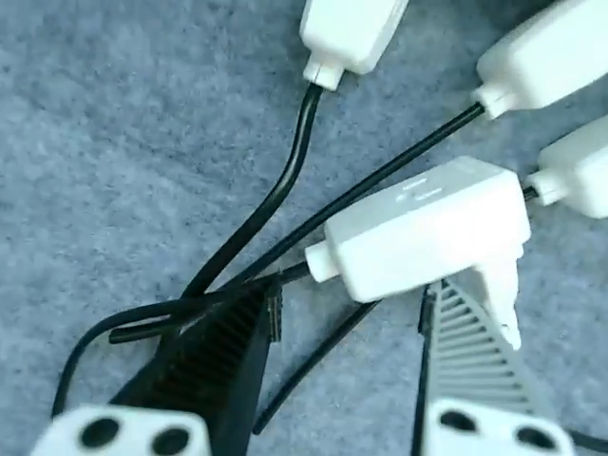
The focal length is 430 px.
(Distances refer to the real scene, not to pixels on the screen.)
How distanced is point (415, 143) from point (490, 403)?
0.084 meters

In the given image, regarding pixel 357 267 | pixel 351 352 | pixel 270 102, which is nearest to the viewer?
pixel 357 267

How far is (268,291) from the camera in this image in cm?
12.0

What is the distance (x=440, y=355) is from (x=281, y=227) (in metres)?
0.071

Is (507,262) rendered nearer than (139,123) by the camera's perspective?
Yes

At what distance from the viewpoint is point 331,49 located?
109 mm

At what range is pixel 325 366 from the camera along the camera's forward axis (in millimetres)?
161

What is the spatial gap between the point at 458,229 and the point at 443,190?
11 mm

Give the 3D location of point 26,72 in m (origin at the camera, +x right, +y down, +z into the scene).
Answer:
(-0.086, -0.048, 0.132)

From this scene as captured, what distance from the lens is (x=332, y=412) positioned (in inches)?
6.54

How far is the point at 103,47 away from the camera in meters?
0.130

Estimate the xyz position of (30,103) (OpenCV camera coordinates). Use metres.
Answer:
(-0.086, -0.039, 0.135)

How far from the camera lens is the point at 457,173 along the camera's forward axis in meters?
0.116

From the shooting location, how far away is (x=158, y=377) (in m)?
0.085

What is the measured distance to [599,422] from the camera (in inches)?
6.63

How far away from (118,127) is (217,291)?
0.062 m

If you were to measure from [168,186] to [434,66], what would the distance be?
0.093m

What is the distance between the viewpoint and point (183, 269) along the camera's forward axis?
15.0cm

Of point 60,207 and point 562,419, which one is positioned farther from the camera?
point 562,419

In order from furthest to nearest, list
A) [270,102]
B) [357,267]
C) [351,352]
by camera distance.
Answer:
[351,352] > [270,102] > [357,267]

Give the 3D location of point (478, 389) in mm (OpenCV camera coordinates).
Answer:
(33, 31, 82)

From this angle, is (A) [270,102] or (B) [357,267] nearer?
(B) [357,267]
